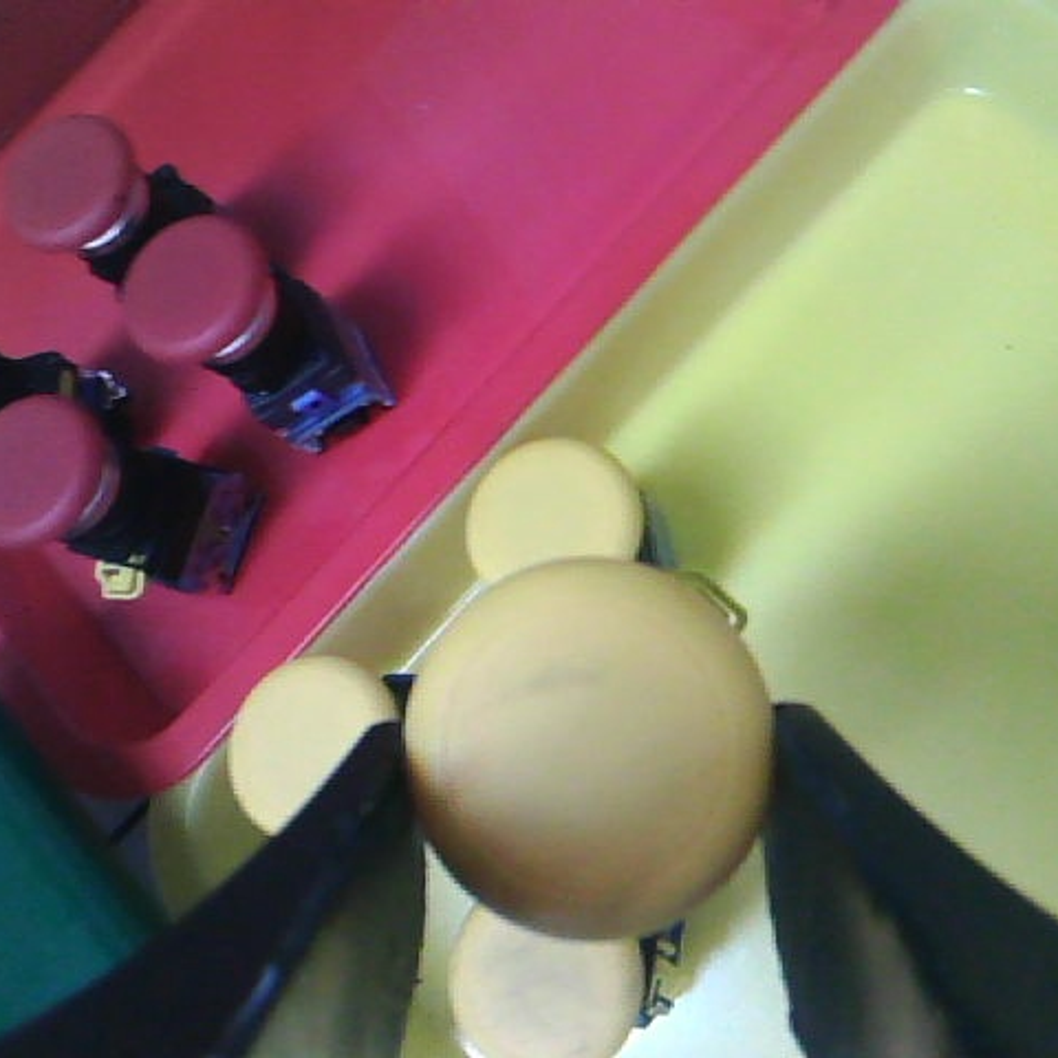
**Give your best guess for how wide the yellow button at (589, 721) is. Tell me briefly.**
Edge to edge, the yellow button at (589, 721) spans 35 mm.

